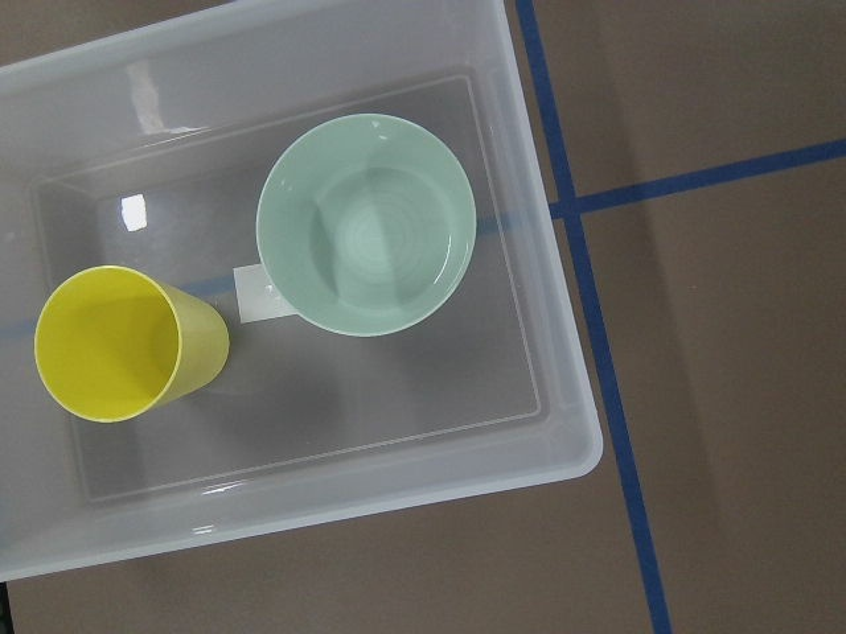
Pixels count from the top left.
> Is less or more of the yellow cup found on the photo's right half than on its left half?
less
> Moving the yellow cup which way, right or left, would make it more off-centre in the picture?
left
